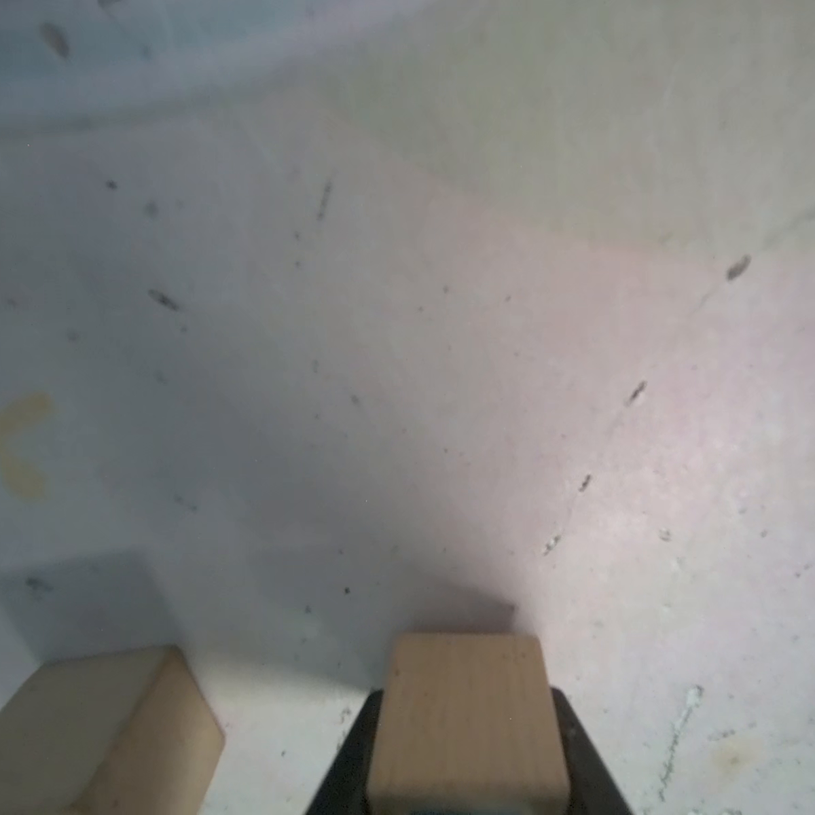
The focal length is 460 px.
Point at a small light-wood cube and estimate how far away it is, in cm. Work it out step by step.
Position in the image: (467, 751)
Endpoints: (377, 724), (557, 724)
Apparent size = 557 − 377 = 180 px
Real size ≈ 2.9 cm
Distance = focal length × real size ÷ apparent size = 460 × 2.9 ÷ 180 = 7.4 cm
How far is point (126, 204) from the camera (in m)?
0.061
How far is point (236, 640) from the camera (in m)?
0.091
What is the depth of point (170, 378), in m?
0.070
